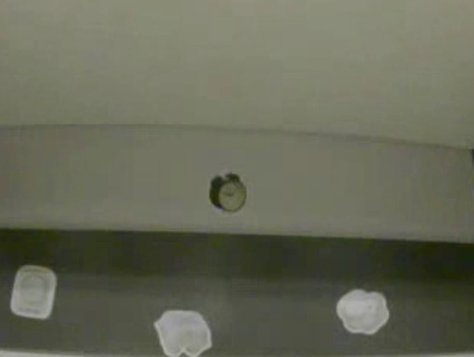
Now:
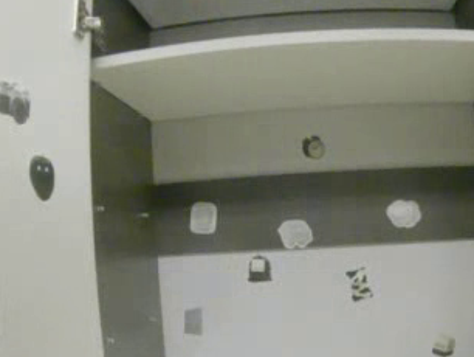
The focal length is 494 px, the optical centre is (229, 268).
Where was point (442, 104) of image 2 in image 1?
[430, 146]
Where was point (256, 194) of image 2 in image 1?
[130, 262]
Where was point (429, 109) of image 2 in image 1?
[411, 152]
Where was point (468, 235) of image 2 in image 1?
[451, 349]
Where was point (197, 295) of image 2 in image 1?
out of view
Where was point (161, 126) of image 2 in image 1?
out of view
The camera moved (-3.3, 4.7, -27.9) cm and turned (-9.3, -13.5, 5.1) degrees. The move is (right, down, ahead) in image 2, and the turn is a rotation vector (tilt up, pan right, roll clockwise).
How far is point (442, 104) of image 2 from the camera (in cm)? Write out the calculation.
In image 1: (430, 146)
Lens distortion: too large to triangulate
Depth by eye ≈ 64.2 cm
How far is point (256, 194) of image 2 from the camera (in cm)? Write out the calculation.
In image 1: (130, 262)
Lens distortion: too large to triangulate
Depth by eye ≈ 68.9 cm
